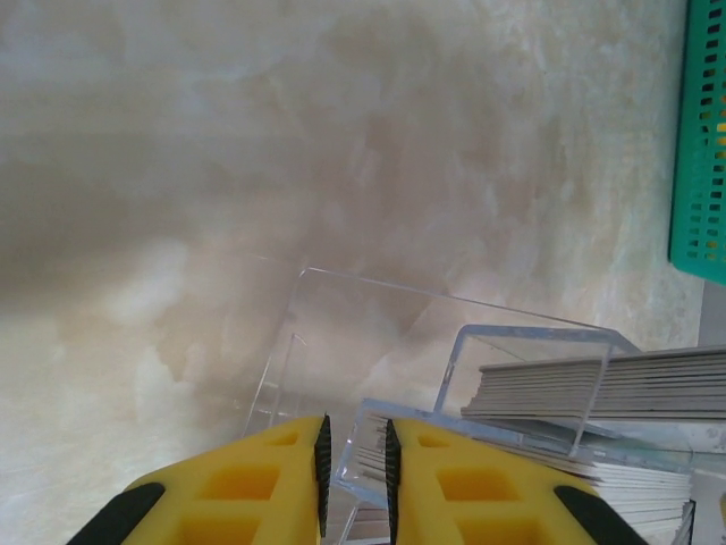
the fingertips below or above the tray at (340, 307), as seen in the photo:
below
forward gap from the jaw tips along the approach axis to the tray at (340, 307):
7.4 centimeters
